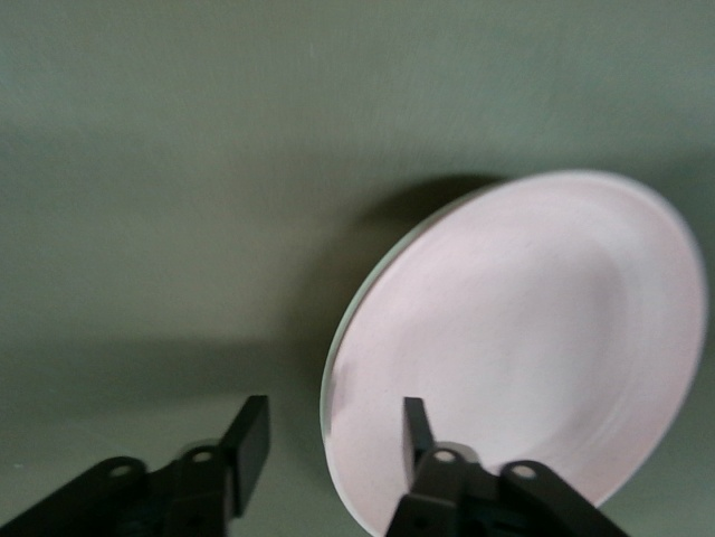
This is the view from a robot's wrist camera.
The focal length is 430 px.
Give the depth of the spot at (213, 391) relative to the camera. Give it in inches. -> 7.7 in from the camera.
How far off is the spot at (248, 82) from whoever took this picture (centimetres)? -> Looks like 16.3 cm.
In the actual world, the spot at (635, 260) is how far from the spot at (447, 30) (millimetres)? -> Close to 135 mm.
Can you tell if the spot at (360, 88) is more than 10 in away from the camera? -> No.
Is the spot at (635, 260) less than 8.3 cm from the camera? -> No.
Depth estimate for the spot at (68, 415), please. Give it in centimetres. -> 18.4 cm or so.
